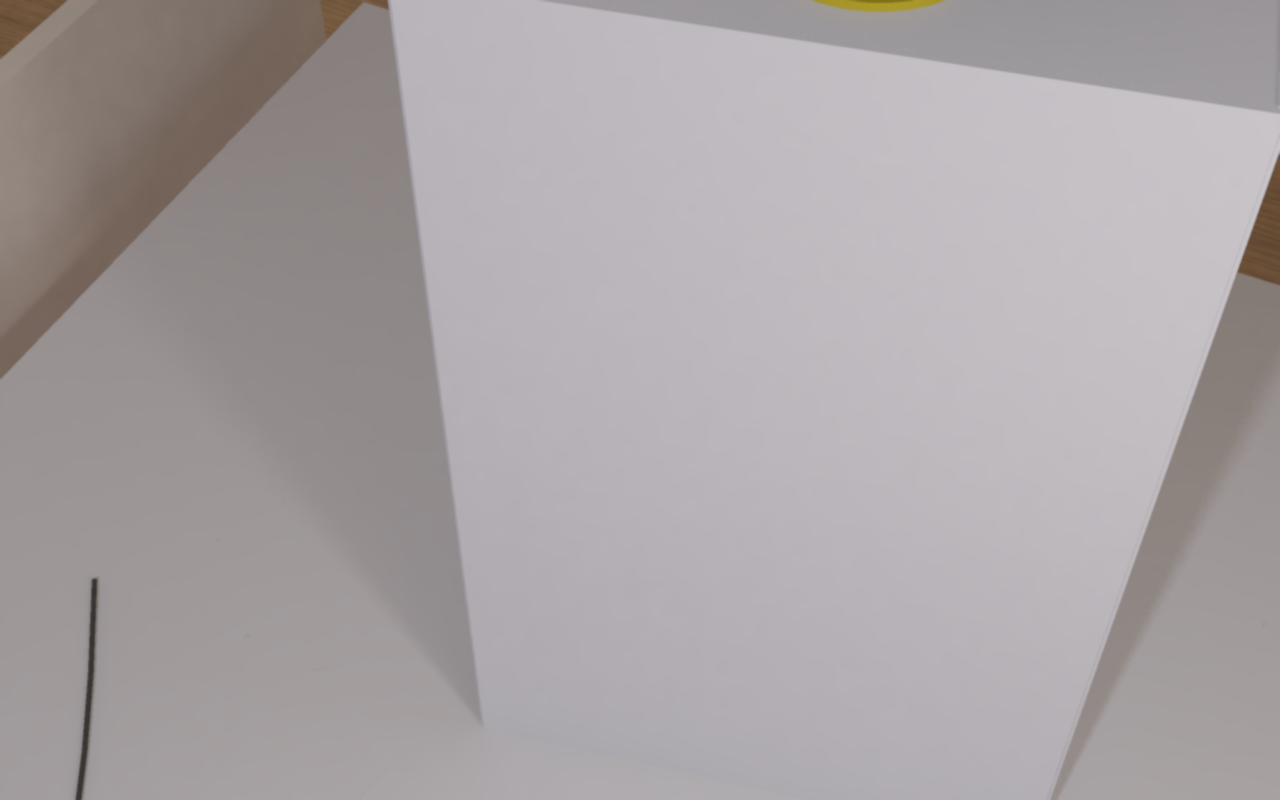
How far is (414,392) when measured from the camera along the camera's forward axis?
1.256m

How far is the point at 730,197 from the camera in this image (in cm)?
71.0

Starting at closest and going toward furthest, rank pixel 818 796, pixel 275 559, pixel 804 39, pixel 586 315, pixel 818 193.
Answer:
1. pixel 804 39
2. pixel 818 193
3. pixel 586 315
4. pixel 818 796
5. pixel 275 559

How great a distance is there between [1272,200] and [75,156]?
5.465 feet

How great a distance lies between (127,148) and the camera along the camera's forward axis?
1.405m

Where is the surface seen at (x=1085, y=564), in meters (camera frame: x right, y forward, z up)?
(0.205, 0.825, -0.076)

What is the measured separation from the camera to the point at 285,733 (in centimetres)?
107.7

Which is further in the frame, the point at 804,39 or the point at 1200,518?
the point at 1200,518

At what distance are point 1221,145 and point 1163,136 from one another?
20mm

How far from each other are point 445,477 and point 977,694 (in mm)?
427

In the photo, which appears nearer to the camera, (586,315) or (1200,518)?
(586,315)

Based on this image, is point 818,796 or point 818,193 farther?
point 818,796

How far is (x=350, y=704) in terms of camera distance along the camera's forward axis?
1.090 meters

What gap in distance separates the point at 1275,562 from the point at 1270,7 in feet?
1.932

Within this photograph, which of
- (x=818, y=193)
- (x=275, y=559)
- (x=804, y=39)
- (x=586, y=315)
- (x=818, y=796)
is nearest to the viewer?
(x=804, y=39)

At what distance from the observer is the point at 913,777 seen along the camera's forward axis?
100.1 centimetres

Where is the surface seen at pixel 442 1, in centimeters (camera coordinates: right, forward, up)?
(-7.4, 67.2, 15.0)

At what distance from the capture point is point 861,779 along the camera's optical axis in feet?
3.334

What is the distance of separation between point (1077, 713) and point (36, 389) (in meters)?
0.751

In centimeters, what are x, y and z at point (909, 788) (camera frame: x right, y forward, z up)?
(15.2, 101.1, -21.9)

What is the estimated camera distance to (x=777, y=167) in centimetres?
69.3

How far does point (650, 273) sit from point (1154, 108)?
22.1 centimetres

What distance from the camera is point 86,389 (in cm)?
125.8
